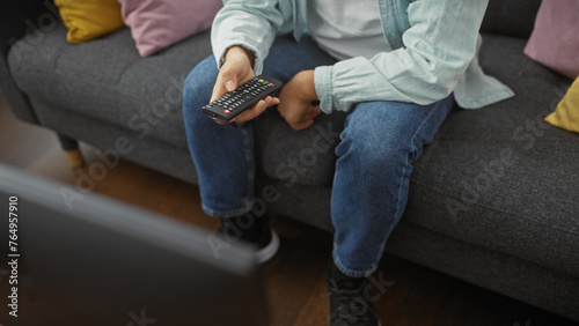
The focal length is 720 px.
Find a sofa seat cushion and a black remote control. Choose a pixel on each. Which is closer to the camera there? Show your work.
Sofa seat cushion: at (155, 96), depth ≈ 175.9 cm
Black remote control: at (241, 98), depth ≈ 143.0 cm
Comparison: 143.0 < 175.9
Answer: black remote control
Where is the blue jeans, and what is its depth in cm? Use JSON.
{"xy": [357, 153], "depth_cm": 146.5}
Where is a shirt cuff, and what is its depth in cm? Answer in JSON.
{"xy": [323, 87], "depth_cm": 152.4}
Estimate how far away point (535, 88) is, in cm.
171.0
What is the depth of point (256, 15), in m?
1.65
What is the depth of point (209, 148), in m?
1.60
